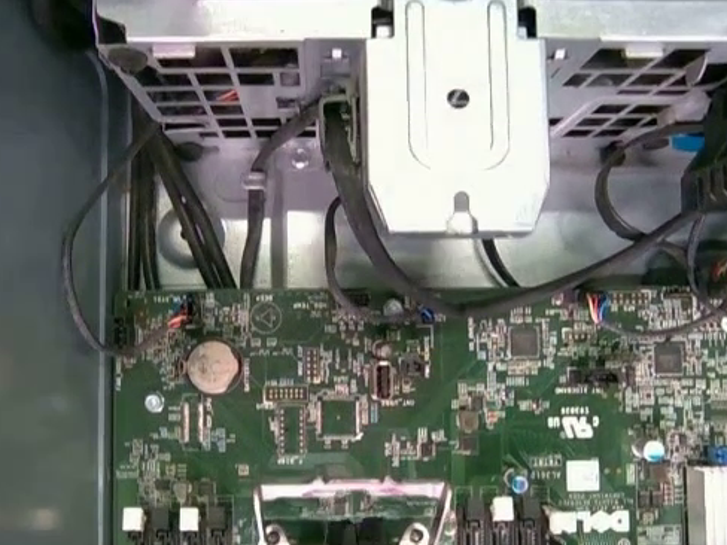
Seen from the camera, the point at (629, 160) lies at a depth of 268mm.
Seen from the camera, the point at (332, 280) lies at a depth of 235mm.
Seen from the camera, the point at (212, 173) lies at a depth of 256mm.
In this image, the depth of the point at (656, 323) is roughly 246mm.
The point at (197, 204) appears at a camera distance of 243mm.
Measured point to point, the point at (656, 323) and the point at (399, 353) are 105mm apart.
